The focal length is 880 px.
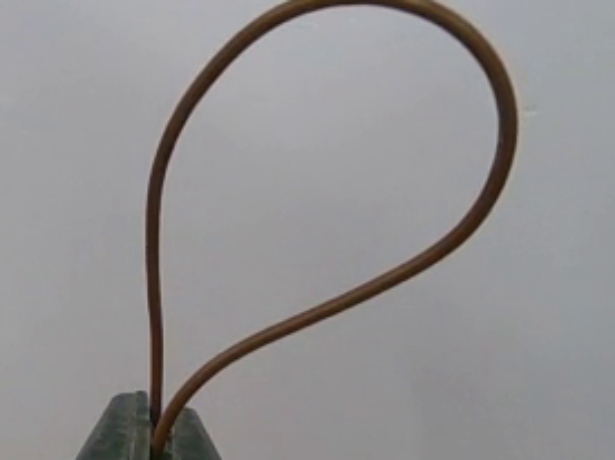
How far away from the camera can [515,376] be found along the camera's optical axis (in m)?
0.315

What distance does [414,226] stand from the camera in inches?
11.76

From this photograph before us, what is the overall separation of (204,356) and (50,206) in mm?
88

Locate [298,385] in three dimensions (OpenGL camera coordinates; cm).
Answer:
(-0.4, -6.2, -35.0)

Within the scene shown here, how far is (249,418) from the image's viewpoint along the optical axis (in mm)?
368

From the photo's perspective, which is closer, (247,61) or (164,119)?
(247,61)

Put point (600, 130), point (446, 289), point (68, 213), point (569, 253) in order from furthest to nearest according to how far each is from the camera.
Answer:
1. point (68, 213)
2. point (446, 289)
3. point (569, 253)
4. point (600, 130)

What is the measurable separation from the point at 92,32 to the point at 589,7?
0.509 ft

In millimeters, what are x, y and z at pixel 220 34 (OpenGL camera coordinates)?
(-28, 62, -286)

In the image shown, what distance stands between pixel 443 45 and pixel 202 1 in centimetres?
7.6

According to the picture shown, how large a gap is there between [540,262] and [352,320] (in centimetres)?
7.0

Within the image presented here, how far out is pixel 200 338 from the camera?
13.93 inches

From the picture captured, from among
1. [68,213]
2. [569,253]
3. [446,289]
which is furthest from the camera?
[68,213]

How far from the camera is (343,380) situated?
341 mm

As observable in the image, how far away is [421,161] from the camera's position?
0.287 metres

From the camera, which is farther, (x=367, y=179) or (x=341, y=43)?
(x=367, y=179)

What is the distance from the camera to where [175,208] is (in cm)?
32.6

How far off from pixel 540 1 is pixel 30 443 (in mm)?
320

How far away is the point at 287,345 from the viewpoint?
341 mm

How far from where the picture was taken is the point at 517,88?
266 millimetres

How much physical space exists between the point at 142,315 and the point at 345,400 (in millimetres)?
90

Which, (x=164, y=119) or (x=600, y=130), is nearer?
(x=600, y=130)

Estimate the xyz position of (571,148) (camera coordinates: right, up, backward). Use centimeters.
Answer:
(7.5, 2.3, -27.0)
